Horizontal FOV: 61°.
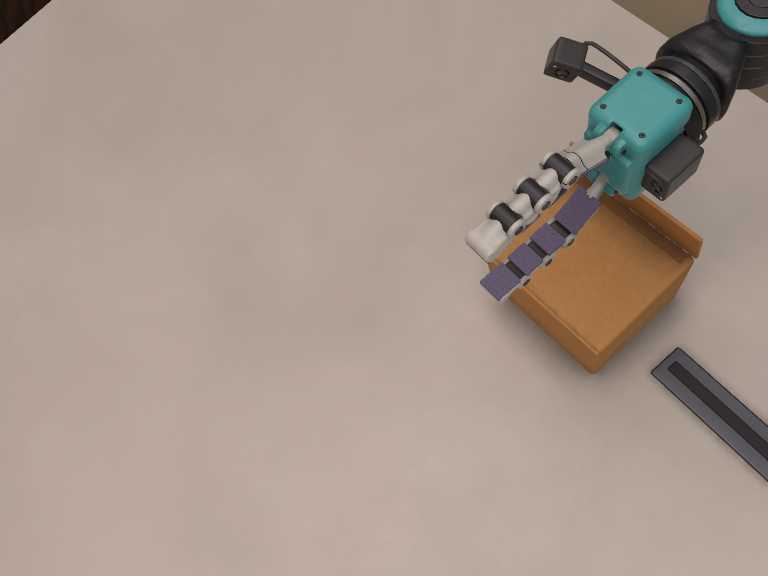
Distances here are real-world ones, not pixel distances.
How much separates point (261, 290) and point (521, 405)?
0.38 meters

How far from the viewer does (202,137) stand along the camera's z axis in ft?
3.34

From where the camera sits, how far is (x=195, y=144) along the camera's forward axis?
1016 millimetres

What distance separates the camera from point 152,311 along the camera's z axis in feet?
3.08

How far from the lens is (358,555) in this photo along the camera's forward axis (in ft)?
2.50

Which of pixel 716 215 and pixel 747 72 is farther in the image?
pixel 716 215

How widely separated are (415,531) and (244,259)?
43.4 centimetres

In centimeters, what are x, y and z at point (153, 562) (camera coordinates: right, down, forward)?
(-28.9, 34.5, 81.9)

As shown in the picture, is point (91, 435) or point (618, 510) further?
point (91, 435)

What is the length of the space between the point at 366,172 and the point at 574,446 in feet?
1.50

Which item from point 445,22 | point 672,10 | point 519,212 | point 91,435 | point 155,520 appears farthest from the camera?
point 672,10

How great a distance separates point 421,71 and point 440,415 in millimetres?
500

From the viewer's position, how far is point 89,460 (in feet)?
2.91

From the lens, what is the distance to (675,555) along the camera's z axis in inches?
26.93

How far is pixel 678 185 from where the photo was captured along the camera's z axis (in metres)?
0.47

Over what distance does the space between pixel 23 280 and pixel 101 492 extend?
36.8 cm

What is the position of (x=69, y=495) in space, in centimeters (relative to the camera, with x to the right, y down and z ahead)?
(-42.3, 27.9, 87.7)

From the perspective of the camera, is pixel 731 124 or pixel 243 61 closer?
pixel 731 124

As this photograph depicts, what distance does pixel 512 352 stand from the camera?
2.602ft

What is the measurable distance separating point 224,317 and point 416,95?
0.42 meters

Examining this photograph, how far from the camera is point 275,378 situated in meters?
0.86

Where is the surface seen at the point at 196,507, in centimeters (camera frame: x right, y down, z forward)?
(-23.8, 27.9, 82.9)

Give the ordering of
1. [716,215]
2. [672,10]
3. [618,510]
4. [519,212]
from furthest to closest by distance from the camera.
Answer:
1. [672,10]
2. [716,215]
3. [618,510]
4. [519,212]
